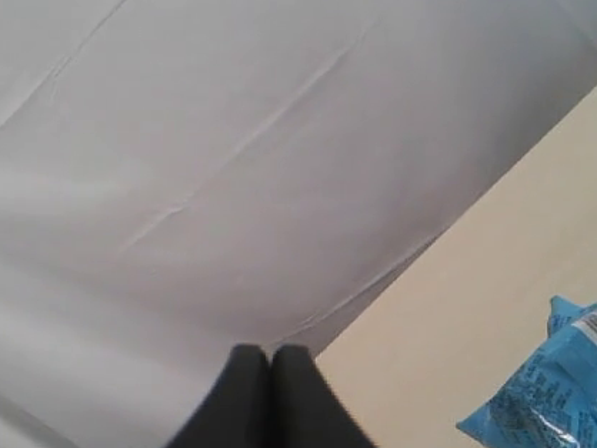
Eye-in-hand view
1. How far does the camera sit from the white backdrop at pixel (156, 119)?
0.862m or so.
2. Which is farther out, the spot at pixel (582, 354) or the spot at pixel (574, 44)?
It would be the spot at pixel (574, 44).
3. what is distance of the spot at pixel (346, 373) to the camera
That's 0.683m.
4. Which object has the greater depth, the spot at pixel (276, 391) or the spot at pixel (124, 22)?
The spot at pixel (124, 22) is deeper.
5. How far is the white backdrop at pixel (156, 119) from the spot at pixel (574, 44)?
Roughly 0.500m.
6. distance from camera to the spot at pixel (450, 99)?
Close to 0.870m.
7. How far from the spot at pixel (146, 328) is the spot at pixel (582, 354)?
Straight line: 0.760m.
